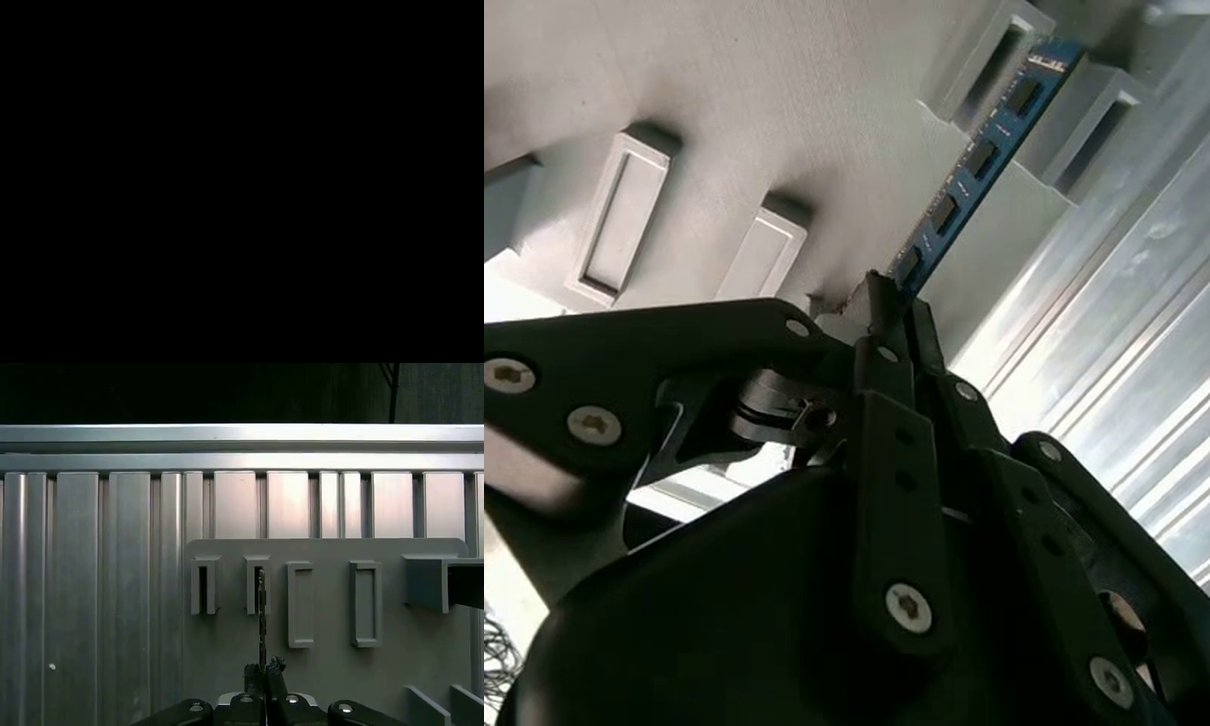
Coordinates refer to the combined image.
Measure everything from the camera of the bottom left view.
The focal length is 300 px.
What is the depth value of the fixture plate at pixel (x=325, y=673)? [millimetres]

215 mm

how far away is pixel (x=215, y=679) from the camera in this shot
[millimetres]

215 mm

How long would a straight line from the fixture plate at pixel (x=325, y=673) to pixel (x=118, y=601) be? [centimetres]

16 cm

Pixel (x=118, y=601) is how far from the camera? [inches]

9 in

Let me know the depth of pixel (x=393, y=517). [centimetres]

22 cm

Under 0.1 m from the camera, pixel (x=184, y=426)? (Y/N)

N

